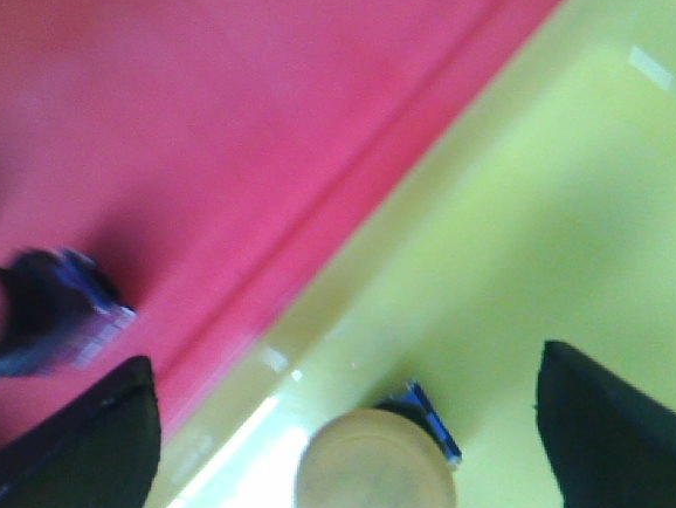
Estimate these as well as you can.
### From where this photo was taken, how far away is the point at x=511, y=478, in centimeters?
19.9

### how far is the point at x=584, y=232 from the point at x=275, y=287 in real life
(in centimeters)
10.9

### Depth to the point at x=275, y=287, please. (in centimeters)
18.5

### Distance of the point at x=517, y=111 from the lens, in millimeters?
207

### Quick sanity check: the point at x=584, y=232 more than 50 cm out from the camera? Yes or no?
No.

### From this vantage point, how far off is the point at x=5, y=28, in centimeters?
24.1

